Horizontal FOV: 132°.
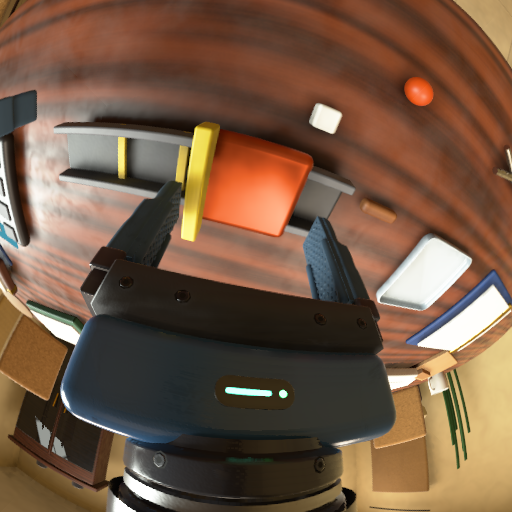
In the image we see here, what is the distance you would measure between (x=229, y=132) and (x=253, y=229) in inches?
3.26

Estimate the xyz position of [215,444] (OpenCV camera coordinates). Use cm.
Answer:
(-0.8, 3.7, 3.2)

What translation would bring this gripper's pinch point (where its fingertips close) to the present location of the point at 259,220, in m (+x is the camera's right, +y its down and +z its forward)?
(0.009, -0.001, 0.031)

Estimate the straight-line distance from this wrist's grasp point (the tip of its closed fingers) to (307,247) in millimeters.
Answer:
49

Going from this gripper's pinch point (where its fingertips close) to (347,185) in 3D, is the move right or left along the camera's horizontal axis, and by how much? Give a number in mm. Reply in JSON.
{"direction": "right", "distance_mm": 78}

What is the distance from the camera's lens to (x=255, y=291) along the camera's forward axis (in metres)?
0.070

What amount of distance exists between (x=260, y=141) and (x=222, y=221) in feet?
0.242

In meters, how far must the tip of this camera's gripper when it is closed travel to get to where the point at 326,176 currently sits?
0.068

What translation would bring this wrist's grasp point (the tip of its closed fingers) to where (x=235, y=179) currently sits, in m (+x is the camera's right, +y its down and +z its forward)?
(-0.009, -0.029, 0.007)

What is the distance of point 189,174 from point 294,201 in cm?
8.2

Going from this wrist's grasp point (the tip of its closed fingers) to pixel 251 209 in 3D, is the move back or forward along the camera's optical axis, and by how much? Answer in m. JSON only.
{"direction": "forward", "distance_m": 0.024}

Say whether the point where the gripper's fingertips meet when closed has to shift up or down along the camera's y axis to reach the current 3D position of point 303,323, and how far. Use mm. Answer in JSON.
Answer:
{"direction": "down", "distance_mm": 49}

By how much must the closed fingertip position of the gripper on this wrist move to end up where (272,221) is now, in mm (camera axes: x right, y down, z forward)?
(20, 0, 31)

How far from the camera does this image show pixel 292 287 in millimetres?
293

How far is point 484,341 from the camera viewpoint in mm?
498

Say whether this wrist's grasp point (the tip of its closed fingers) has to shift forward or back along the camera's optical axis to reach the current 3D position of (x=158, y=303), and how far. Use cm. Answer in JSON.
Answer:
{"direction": "back", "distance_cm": 9.5}

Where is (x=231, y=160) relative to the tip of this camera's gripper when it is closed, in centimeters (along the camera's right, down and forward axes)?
(-1.1, -4.0, -0.3)

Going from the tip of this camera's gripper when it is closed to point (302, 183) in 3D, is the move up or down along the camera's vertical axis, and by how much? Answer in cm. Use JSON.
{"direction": "up", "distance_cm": 2.6}

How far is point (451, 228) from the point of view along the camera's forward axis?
0.680 ft

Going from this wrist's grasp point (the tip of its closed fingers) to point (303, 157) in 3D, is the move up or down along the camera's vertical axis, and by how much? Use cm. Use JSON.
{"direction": "up", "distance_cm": 4.2}
